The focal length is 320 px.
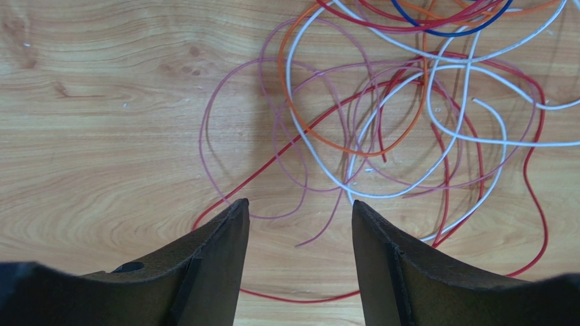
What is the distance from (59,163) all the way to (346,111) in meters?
0.176

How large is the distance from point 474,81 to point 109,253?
0.848ft

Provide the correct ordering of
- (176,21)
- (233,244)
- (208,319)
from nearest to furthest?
(208,319) < (233,244) < (176,21)

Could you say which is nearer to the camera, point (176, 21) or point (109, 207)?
point (176, 21)

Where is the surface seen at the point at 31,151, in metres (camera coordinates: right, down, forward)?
(-0.153, -0.007, 0.194)

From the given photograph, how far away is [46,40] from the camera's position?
17.6 centimetres

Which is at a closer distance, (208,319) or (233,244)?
(208,319)

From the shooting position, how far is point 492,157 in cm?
20.2

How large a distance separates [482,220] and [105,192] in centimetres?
25.2

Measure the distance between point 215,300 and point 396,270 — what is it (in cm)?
5.2

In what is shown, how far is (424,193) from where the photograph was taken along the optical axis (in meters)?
0.208

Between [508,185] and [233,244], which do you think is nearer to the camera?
[233,244]

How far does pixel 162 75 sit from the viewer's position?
0.182 metres

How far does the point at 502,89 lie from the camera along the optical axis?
189 mm

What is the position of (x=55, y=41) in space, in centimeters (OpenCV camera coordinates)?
(-12.6, -6.5, 17.6)

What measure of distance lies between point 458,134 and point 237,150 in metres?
0.131

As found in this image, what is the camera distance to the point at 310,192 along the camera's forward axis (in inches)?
8.11

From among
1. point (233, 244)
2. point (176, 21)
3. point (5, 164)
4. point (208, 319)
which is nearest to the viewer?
point (208, 319)

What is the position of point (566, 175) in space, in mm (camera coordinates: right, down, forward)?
(187, 9, 207)

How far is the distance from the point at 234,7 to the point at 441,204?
17.7 cm

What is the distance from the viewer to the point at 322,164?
189 millimetres

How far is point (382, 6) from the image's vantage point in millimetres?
174

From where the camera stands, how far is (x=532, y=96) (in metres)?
0.190
